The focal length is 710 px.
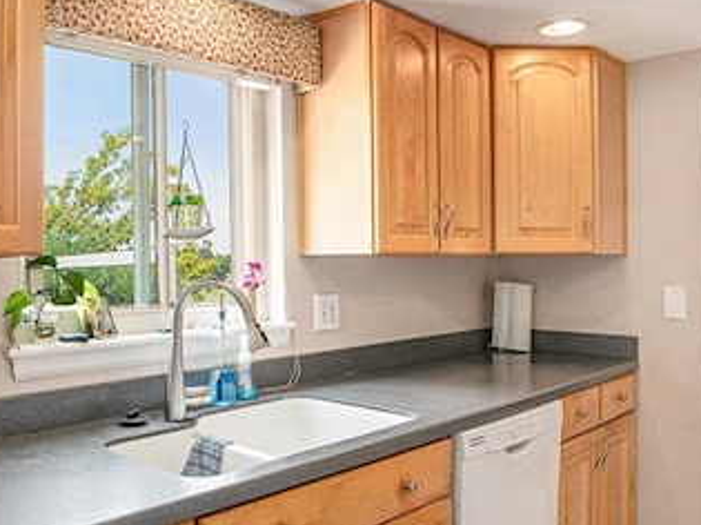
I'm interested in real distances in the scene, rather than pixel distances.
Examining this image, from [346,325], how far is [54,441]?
3.80 ft

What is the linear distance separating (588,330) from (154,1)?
2.15m

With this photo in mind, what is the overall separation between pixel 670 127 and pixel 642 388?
3.29 feet

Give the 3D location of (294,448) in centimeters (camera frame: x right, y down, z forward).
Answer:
(-16, 53, 204)

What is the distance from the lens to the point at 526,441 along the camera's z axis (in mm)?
2095

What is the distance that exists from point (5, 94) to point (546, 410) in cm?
170

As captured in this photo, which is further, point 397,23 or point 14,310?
point 397,23

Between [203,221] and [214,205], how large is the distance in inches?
7.7

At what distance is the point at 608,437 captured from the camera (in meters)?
2.65

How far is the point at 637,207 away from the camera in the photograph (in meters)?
2.91

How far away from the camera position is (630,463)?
2.82m

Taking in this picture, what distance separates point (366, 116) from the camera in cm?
216

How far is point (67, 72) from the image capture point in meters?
1.82

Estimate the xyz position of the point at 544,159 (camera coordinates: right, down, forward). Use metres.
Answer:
(0.70, -0.38, 2.69)

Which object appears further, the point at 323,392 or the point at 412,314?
the point at 412,314

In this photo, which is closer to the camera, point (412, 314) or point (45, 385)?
point (45, 385)

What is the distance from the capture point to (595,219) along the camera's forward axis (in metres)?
2.71

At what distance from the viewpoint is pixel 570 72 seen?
106 inches

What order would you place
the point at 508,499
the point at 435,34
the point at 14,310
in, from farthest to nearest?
the point at 435,34 > the point at 508,499 > the point at 14,310

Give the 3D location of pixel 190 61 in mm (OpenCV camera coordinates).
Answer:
(-457, -569, 1991)

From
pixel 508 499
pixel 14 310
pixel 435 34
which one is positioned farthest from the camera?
pixel 435 34

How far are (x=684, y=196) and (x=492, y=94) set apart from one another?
82 cm

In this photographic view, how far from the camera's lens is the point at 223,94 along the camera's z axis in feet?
7.34
